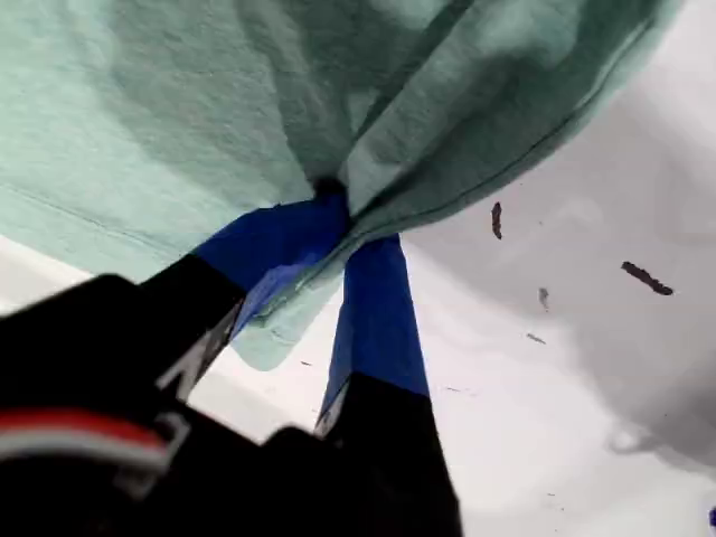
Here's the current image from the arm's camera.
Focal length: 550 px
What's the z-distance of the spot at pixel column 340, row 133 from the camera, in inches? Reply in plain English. The camera is separated from the spot at pixel column 340, row 133 by 5 inches.
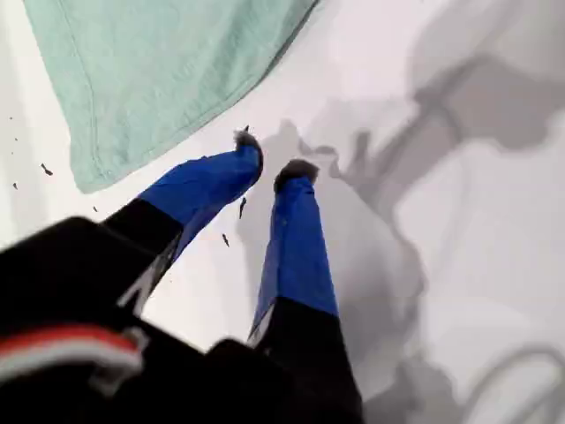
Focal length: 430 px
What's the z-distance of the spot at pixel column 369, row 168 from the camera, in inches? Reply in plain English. The camera is separated from the spot at pixel column 369, row 168 by 5 inches.
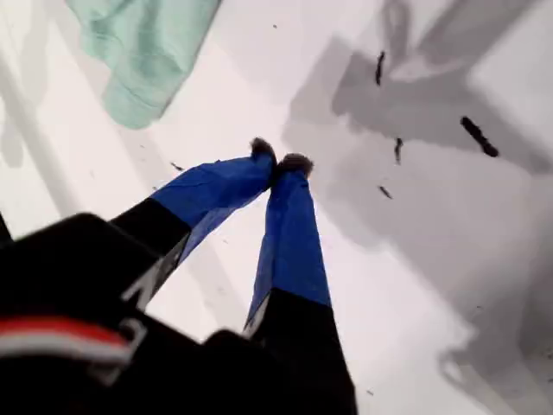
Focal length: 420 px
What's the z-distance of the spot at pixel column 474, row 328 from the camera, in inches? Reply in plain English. The camera is separated from the spot at pixel column 474, row 328 by 5 inches.
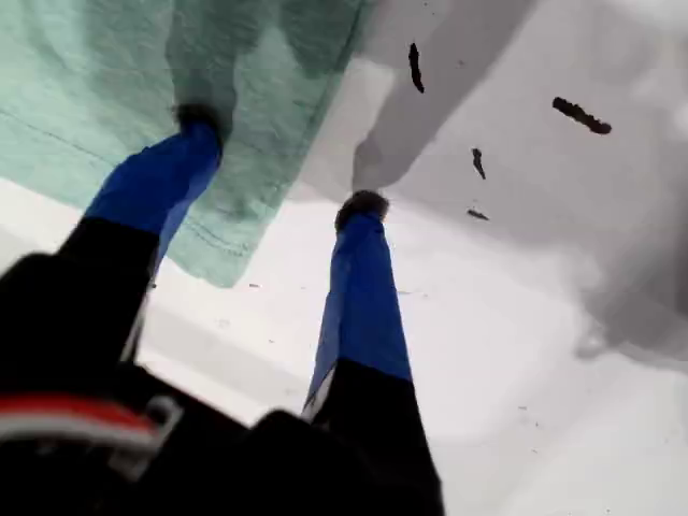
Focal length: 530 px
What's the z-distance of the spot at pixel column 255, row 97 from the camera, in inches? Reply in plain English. The camera is separated from the spot at pixel column 255, row 97 by 5 inches.
